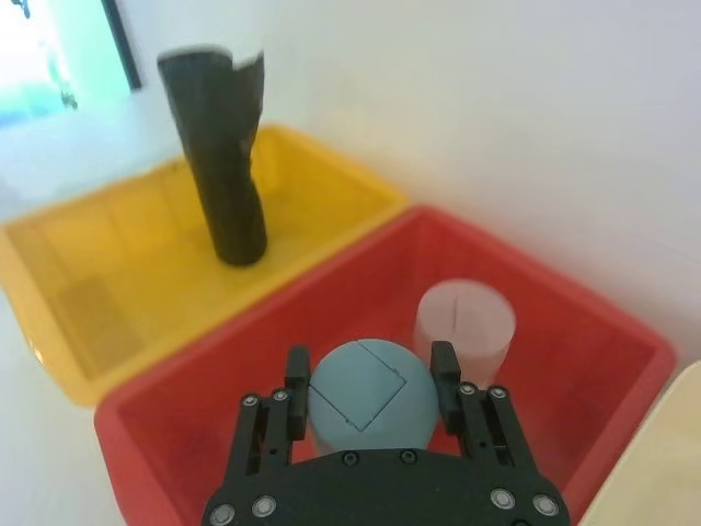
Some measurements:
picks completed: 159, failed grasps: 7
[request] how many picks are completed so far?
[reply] 159 picks are completed so far.
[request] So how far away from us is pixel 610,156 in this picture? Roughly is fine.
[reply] 0.26 metres.
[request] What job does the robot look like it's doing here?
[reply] It looks like it's picking or placing objects in coloured bins, possibly sorting them.
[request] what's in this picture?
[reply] A black two-finger gripper is at a grey-blue round-topped object over a red bin that also has a pale cylinder in it, next to a yellow bin with a dark tube standing in it.
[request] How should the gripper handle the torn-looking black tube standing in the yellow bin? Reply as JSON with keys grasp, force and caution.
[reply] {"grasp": "close around the tube's sides, below the ragged top edge", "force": "light at first, increase only if it slips", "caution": "the jagged rim may catch or tear, and the tube could tip over"}
